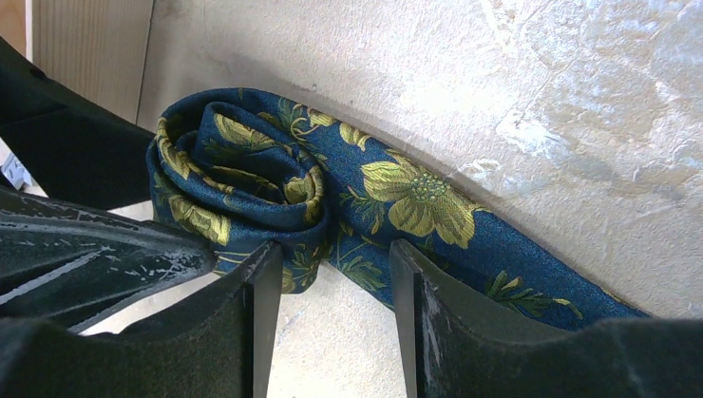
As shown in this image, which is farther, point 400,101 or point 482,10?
point 400,101

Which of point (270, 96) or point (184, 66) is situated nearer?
point (270, 96)

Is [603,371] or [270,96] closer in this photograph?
[603,371]

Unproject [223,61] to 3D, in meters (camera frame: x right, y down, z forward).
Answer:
(-0.058, -0.063, 0.187)

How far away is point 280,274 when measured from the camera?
14.0cm

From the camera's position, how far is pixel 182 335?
0.06 metres

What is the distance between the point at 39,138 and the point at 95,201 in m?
0.04

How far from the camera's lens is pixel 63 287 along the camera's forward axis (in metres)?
0.13

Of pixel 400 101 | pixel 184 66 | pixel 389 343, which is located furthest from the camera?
pixel 184 66

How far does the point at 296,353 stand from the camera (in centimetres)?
20.1

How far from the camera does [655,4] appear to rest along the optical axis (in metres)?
0.10

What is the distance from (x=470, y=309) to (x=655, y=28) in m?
0.08

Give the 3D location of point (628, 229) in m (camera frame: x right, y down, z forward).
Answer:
(0.075, 0.008, 0.113)

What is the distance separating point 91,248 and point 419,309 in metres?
0.10

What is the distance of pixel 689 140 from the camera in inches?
4.01

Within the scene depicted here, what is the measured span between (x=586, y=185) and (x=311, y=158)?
0.09 metres

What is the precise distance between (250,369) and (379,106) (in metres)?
0.10

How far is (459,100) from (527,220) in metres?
0.04

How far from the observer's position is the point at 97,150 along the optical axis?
17.0 centimetres

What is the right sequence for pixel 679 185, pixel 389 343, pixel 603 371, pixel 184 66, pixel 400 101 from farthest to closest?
pixel 184 66 > pixel 389 343 > pixel 400 101 > pixel 679 185 > pixel 603 371

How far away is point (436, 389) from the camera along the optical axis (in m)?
0.08

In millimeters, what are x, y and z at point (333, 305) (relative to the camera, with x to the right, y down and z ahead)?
(-8, 47, 180)

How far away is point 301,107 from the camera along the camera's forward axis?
0.16m
